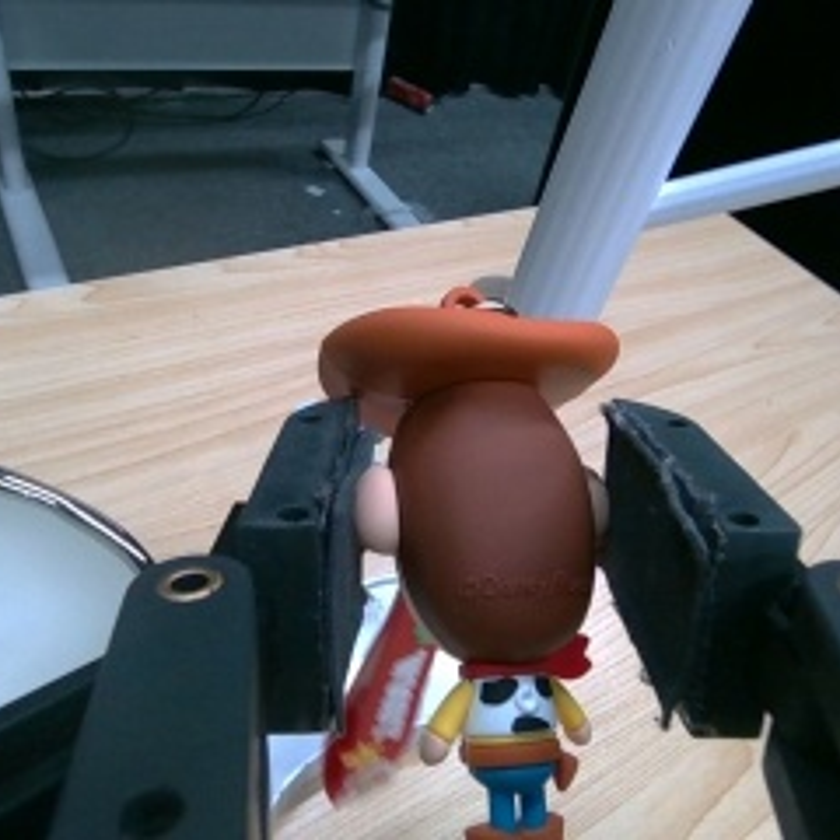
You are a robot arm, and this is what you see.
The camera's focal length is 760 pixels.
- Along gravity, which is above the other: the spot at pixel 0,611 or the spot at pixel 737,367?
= spot at pixel 0,611
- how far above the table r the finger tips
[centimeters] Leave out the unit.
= 17.0
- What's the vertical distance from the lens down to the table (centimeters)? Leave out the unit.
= 25.3
